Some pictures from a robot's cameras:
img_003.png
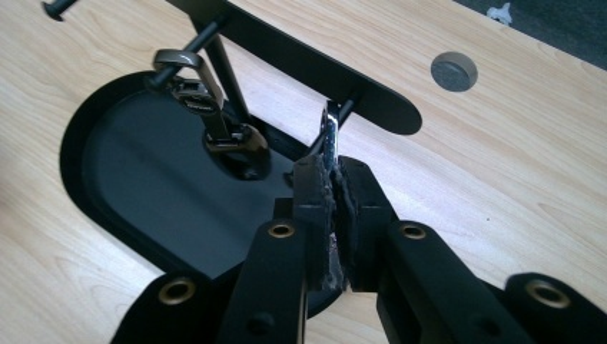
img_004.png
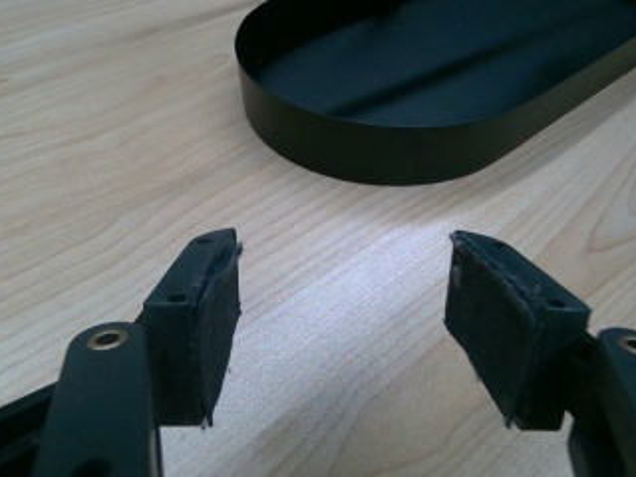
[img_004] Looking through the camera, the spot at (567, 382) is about 3 inches away.
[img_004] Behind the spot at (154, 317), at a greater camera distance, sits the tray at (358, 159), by 4 inches.
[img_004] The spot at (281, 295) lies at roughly 6 inches from the camera.
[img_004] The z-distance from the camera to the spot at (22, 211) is 7 inches.
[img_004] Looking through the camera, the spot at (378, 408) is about 5 inches away.
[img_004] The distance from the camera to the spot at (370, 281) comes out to 6 inches.
